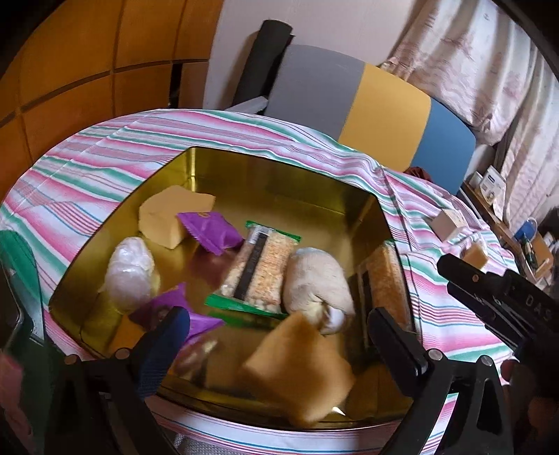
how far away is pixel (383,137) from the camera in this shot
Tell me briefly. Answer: The camera is 839 millimetres from pixel (383,137).
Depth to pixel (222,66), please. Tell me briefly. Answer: 964 millimetres or so.
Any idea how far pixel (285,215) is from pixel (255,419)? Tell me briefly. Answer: Looks like 234 millimetres.
